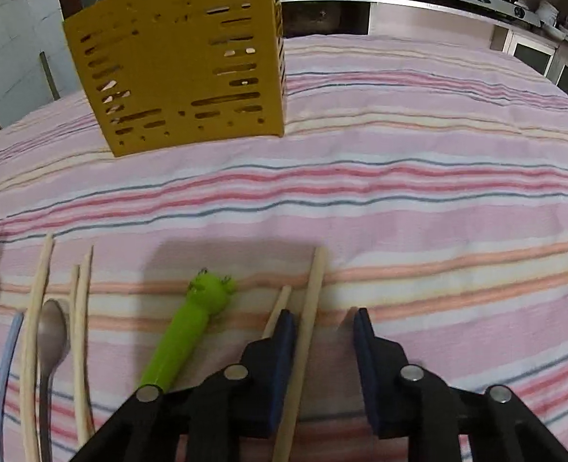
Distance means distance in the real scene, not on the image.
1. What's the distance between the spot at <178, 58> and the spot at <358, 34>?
Around 0.918 metres.
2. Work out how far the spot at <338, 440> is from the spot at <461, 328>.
Around 0.072 metres.
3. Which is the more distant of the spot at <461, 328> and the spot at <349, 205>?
The spot at <349, 205>.
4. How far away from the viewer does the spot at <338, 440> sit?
Around 0.090 metres.
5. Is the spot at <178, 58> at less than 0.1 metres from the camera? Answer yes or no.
No.
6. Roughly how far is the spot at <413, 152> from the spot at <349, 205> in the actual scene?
Around 0.066 metres.
